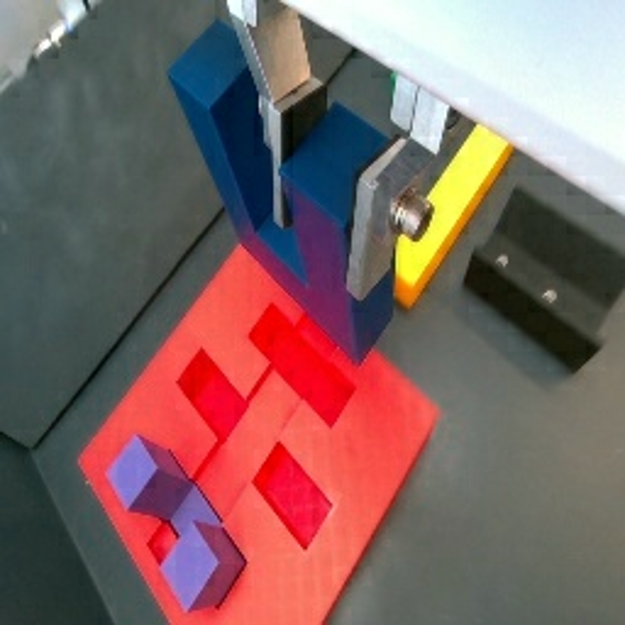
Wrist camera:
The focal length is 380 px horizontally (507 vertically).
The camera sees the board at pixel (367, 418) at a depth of 32.0 centimetres.
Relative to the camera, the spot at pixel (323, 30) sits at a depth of 51.8 centimetres.
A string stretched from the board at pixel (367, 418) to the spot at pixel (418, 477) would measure 7.5 centimetres.
